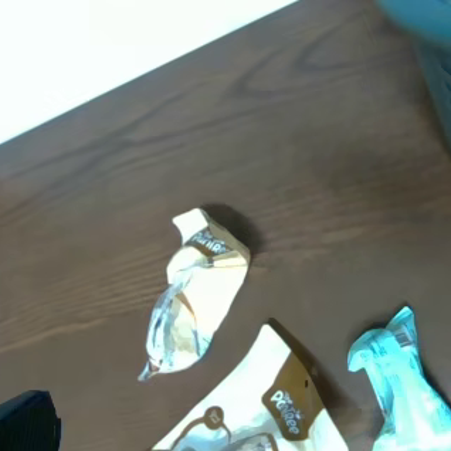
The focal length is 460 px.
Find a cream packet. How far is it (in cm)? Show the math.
Location: (209, 263)
Edge pixels: (181, 370), (215, 223)
Span in pixels = sqrt((215 - 181)**2 + (370 - 223)**2) = 151 px
Physical span ~ 16.2 cm
Distance = focal length * physical span / span in pixels = 460 * 16.2 / 151 = 49.4 cm
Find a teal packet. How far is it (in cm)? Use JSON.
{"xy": [423, 433], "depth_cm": 37.4}
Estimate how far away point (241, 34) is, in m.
0.624
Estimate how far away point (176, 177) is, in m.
0.594
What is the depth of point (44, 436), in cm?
9.5
